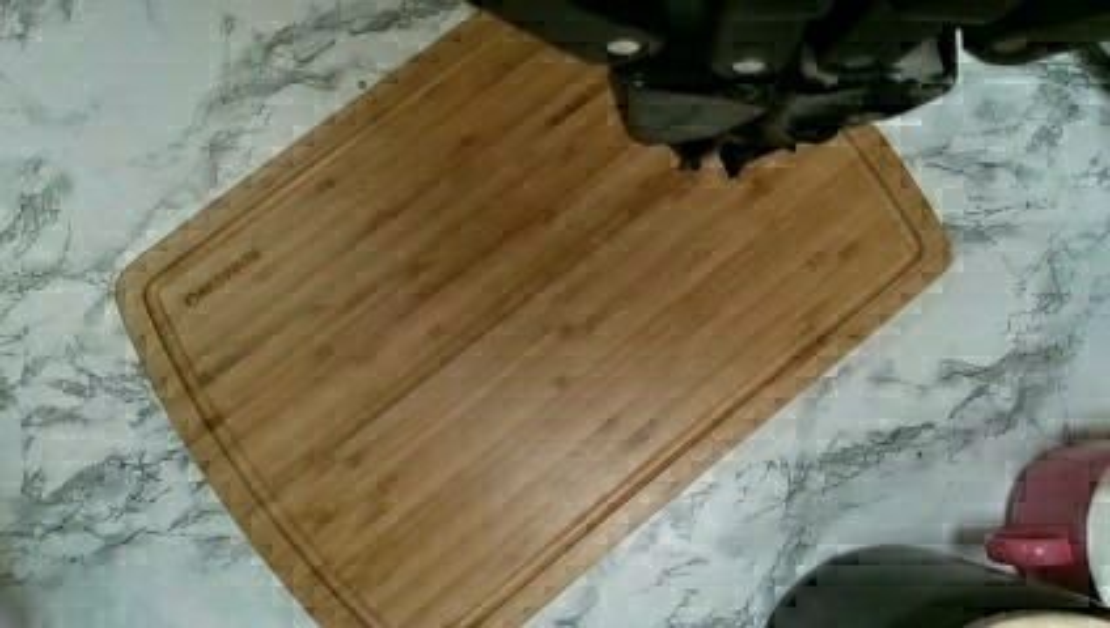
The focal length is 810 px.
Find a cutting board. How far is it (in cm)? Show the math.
Position in the image: (524, 341)
Edge pixels: (380, 83), (679, 493)
Span in pixels = sqrt((679 - 380)^2 + (493 - 83)^2) = 507 px
Real span ≈ 29.5 cm
Distance from the camera = focal length * real span / span in pixels = 810 * 29.5 / 507 = 47.1 cm
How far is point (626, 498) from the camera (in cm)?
44.6
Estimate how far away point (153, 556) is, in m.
0.450
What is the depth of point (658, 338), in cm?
45.7
